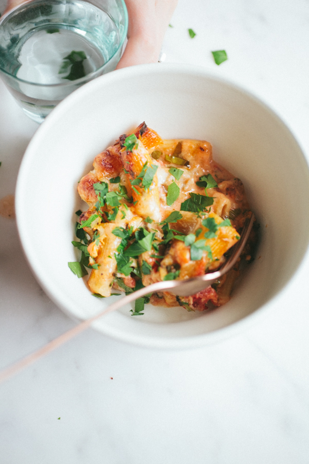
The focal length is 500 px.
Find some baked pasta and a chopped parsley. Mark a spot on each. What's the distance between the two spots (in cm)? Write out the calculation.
Baked pasta: at (160, 218), depth ≈ 28.6 cm
Chopped parsley: at (196, 202), depth ≈ 29.5 cm
Difference across the image ≈ 2.3 cm
Depth difference = 29.5 − 28.6 = 0.9 cm
Distance = √(difference across the image² + depth difference²) = √(2.3² + 0.9²) = 2.5 cm
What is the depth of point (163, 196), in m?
0.295
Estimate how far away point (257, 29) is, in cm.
38.8
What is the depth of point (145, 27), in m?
0.331
